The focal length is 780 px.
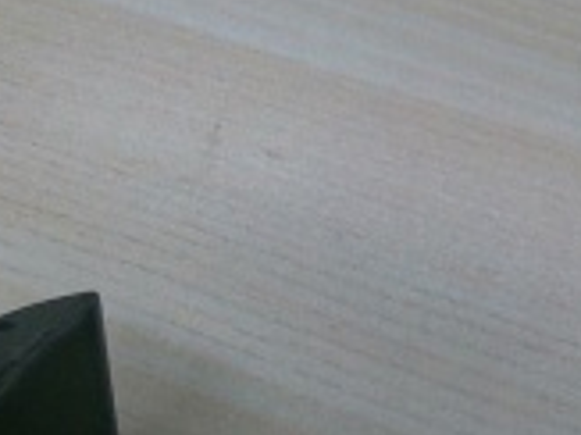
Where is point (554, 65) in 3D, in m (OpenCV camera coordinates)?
(0.044, -0.025, 0.126)

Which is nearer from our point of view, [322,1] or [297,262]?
[297,262]

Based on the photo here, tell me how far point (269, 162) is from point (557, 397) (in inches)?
2.22

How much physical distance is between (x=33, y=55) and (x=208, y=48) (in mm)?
29

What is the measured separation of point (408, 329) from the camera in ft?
0.35

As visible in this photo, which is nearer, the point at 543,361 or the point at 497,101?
the point at 543,361

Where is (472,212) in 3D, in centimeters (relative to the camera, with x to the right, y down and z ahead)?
(2.8, -0.1, 11.4)

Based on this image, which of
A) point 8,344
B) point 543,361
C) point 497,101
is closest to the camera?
point 8,344

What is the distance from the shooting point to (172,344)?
11.1cm

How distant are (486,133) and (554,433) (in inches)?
1.91

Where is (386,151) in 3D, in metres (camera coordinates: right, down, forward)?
(0.016, -0.010, 0.122)

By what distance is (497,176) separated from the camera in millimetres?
117

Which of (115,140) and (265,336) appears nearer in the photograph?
(265,336)

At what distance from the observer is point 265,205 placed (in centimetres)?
12.0

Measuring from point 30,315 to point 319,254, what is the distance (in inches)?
1.76

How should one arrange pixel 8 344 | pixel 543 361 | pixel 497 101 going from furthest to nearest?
pixel 497 101, pixel 543 361, pixel 8 344

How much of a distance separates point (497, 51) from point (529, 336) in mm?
51

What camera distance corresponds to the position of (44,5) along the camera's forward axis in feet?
0.48

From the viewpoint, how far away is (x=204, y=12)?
0.465 ft

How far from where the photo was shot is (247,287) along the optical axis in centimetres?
11.3

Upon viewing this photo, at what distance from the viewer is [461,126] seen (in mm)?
122

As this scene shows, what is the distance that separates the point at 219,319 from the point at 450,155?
1.70 inches

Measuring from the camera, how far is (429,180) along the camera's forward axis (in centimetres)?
11.8
